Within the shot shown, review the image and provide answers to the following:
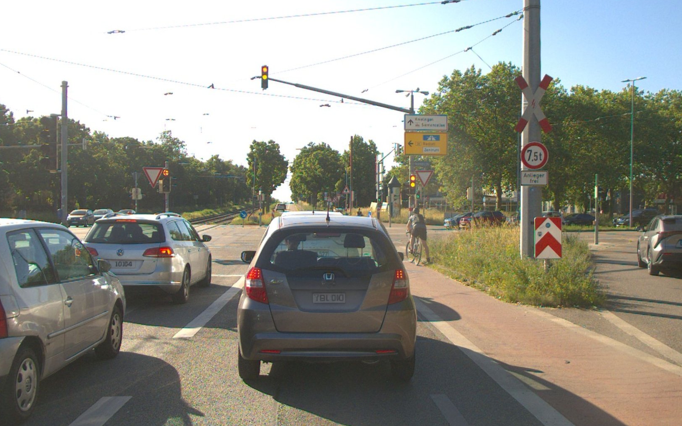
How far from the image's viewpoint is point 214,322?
9.53m

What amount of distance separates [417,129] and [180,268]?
2033cm

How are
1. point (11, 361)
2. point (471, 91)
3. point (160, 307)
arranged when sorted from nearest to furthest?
point (11, 361) < point (160, 307) < point (471, 91)

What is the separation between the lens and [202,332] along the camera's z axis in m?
8.72

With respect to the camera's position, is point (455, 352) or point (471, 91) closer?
point (455, 352)

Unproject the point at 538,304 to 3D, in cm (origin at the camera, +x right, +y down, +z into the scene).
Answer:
(353, 156, 1209)

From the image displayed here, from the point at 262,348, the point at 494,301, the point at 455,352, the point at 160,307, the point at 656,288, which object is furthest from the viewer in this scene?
the point at 656,288

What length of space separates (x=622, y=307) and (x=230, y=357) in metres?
7.63

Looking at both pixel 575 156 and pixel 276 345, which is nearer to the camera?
pixel 276 345

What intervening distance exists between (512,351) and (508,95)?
7163cm

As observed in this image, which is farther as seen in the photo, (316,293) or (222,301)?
(222,301)

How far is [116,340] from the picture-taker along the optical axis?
7199mm

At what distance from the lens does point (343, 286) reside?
6003 mm

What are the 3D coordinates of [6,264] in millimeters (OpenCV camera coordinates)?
(-2430, 356, 4884)

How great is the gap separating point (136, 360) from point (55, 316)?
189 cm

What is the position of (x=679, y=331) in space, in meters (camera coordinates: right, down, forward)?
(4.71, 1.58, 9.45)

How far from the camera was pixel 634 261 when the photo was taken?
23.3 m

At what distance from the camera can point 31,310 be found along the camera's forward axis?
4957mm

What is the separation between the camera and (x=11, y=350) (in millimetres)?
4679

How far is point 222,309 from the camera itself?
10.8 meters

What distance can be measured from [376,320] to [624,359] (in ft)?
10.9

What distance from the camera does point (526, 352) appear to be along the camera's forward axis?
25.6 feet

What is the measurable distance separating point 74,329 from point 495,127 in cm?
7374
